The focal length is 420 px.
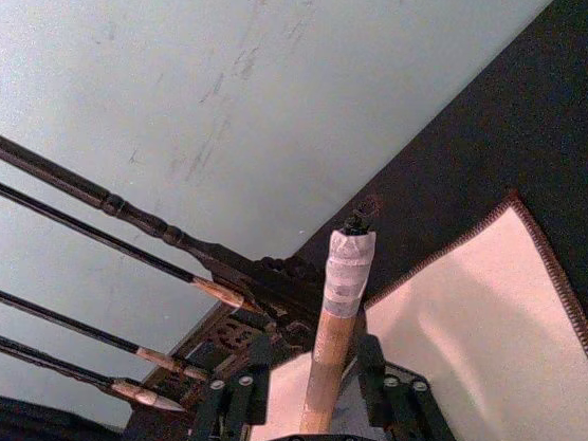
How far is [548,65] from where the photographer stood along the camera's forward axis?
28.0cm

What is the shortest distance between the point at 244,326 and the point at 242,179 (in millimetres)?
181

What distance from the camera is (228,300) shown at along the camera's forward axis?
0.284 m

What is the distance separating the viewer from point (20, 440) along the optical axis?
0.902 metres

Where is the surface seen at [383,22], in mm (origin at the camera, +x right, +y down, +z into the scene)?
(72, -160, 334)

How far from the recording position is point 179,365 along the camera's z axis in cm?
36.0

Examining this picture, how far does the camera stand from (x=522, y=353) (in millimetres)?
201

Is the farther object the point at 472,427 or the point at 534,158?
the point at 534,158

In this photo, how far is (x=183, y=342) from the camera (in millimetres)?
353

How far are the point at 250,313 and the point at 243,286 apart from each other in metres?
0.048

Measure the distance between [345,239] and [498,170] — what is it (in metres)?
0.180

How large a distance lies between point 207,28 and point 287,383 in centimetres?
32.0

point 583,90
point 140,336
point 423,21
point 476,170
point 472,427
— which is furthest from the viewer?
point 140,336

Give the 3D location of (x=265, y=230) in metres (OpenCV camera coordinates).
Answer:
(-0.034, 0.012, 0.506)

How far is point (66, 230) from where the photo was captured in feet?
1.747

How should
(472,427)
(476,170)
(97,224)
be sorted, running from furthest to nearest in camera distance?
(97,224) → (476,170) → (472,427)

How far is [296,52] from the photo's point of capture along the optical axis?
35.6 cm

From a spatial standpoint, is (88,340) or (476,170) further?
(88,340)

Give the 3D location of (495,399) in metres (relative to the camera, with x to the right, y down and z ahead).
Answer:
(0.099, 0.088, 0.202)

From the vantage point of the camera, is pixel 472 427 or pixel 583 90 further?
pixel 583 90

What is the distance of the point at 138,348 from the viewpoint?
1.150 ft

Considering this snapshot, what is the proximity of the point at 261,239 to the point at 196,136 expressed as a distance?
0.514 feet

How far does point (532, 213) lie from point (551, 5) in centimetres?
17.9
